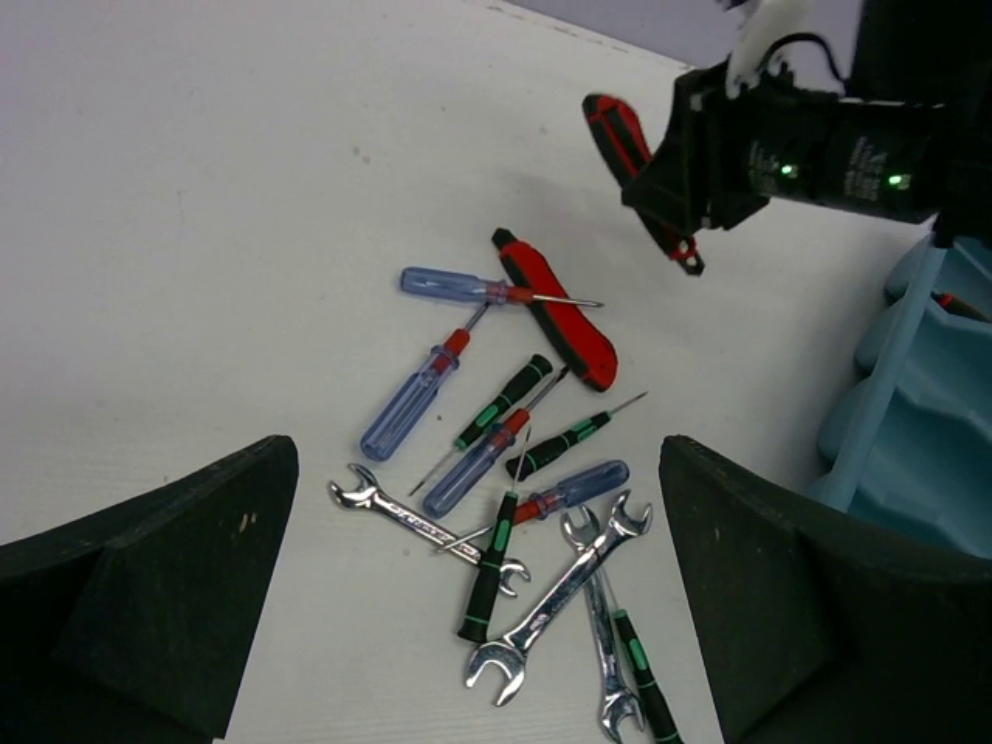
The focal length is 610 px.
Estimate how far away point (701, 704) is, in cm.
42.7
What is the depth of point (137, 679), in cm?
8.5
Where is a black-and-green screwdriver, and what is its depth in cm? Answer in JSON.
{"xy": [538, 368], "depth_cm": 46.0}
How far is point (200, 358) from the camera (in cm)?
39.0
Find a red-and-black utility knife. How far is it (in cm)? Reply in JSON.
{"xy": [614, 124], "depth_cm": 44.6}
